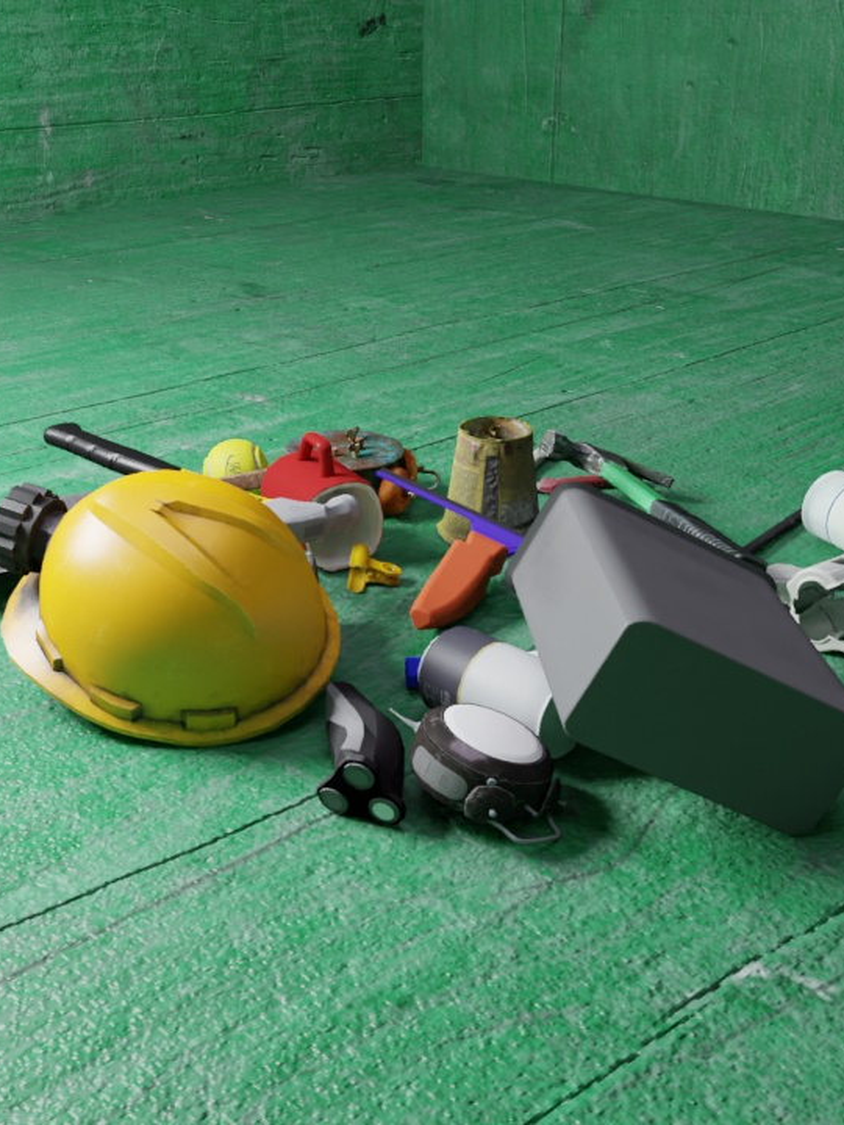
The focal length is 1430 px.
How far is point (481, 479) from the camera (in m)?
1.279
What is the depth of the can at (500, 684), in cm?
99.2
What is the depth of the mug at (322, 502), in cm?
129.3
